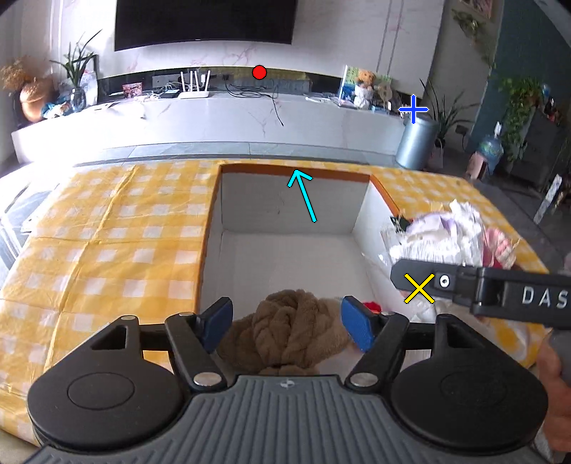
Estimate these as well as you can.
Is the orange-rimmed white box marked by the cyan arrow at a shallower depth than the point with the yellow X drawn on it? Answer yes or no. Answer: no
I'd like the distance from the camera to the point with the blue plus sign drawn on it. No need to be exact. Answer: 1809mm
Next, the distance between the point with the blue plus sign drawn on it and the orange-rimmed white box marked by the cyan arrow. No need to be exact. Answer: 2022mm
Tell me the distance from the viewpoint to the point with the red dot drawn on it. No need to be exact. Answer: 1608mm
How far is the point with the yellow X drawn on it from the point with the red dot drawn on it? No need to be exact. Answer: 1920mm
